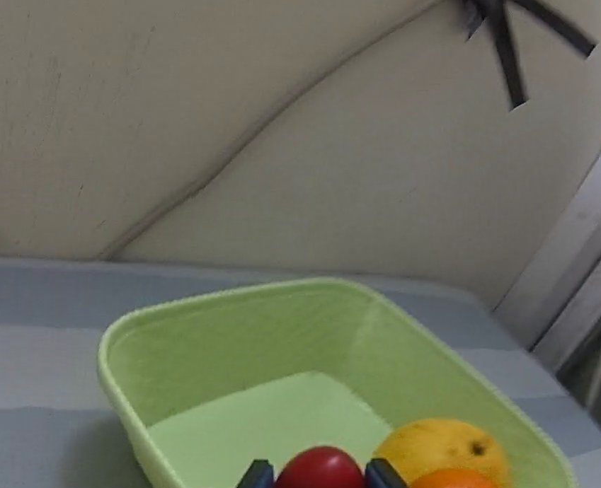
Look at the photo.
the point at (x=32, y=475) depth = 169 millimeters
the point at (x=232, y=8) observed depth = 276 millimeters
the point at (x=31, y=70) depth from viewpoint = 246 millimeters
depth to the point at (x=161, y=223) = 336 millimeters
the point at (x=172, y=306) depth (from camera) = 206 millimeters
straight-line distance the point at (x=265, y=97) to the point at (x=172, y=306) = 162 millimeters
